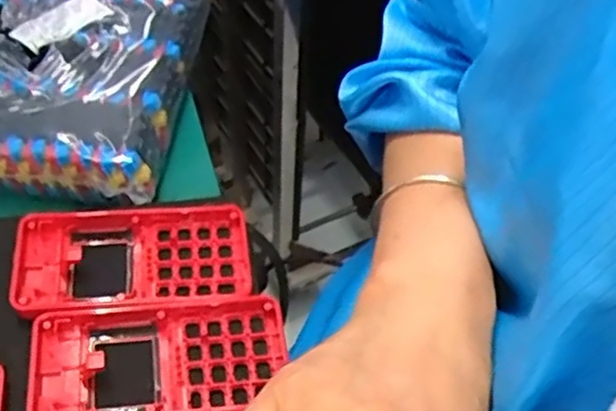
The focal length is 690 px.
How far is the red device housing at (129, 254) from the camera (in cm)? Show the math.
Endpoints: (12, 267), (249, 242)
Real size ≈ 12.8 cm
Size in pixels = sqrt((249 - 12)^2 + (267 - 242)^2) = 238 px
Depth = focal length * real size / size in pixels = 690 * 12.8 / 238 = 37.1 cm
